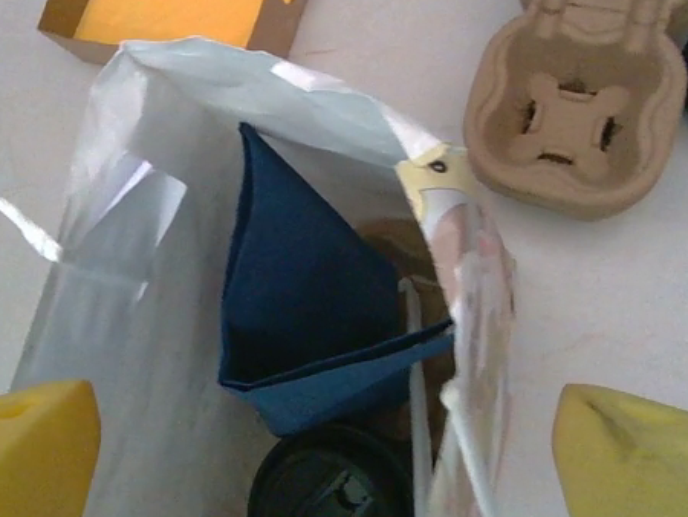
**Which direction along the image's vertical axis must the gripper shift to point at the coffee cup located at (324,511)?**
down

**How far forward, along the gripper's axis, is the coffee cup located at (324,511) from the tips of the jaws (centimetres)? A rough figure will do.**
~12 centimeters

